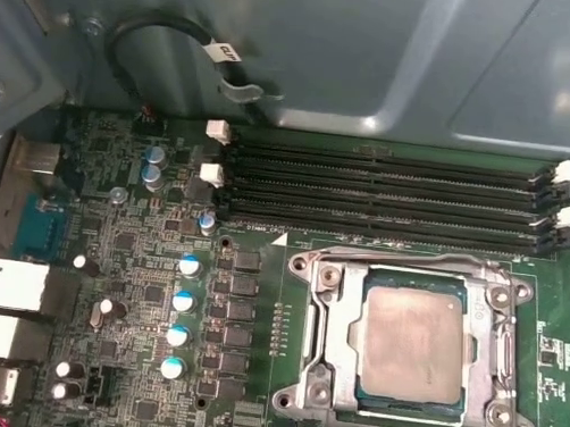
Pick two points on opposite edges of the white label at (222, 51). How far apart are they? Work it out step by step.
True size ≈ 1.1 cm
Edge pixels: (207, 53), (235, 51)
Size in pixels = sqrt((235 - 207)^2 + (53 - 51)^2) = 28 px
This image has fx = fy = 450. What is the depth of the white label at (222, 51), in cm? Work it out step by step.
Distance from the camera = focal length * true size / size in pixels = 450 * 1.1 / 28 = 17.7 cm
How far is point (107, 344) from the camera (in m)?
0.181
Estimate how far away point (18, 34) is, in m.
0.130
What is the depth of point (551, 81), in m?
0.158
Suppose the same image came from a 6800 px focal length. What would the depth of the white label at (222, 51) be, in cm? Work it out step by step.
Distance from the camera = focal length * true size / size in pixels = 6800 * 1.1 / 28 = 267.1 cm
